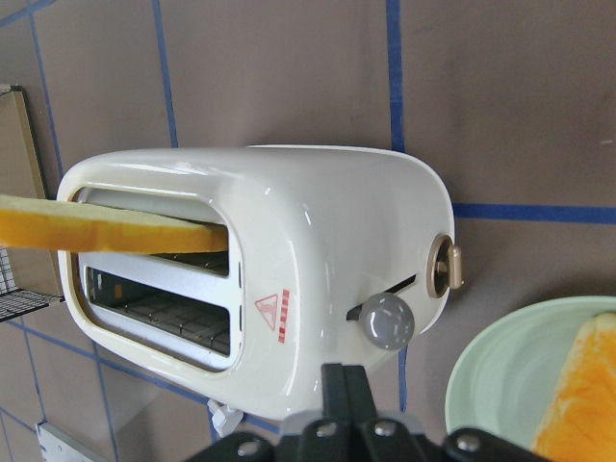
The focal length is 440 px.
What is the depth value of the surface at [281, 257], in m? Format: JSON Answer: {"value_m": 0.187}
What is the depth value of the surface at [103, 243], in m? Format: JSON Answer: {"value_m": 0.184}
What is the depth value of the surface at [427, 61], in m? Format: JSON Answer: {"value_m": 0.296}
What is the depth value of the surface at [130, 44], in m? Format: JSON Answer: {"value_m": 0.461}
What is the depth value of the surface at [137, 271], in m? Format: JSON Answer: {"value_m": 0.254}
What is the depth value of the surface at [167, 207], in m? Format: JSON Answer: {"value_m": 0.229}
